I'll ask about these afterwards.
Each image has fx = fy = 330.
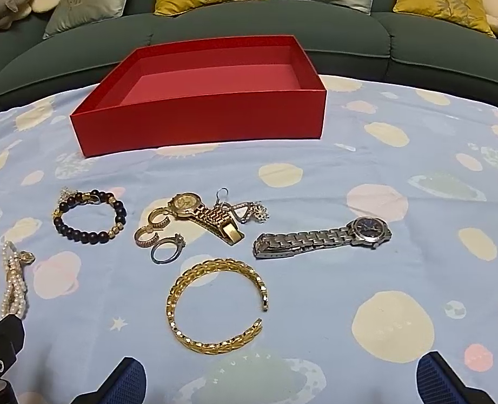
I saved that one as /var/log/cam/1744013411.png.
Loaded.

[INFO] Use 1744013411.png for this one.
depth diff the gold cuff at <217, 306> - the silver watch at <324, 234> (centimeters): -3
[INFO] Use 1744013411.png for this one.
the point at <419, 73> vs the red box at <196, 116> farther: point at <419, 73>
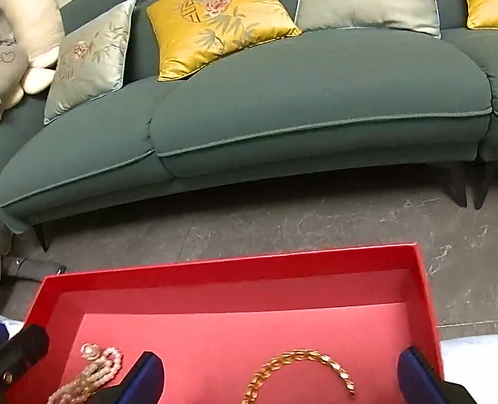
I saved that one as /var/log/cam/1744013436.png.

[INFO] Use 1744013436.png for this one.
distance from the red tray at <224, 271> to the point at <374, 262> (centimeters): 8
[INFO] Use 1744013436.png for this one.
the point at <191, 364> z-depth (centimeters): 18
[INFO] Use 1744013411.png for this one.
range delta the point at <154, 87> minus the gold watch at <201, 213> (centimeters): 21
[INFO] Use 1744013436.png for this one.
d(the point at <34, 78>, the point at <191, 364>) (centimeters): 139
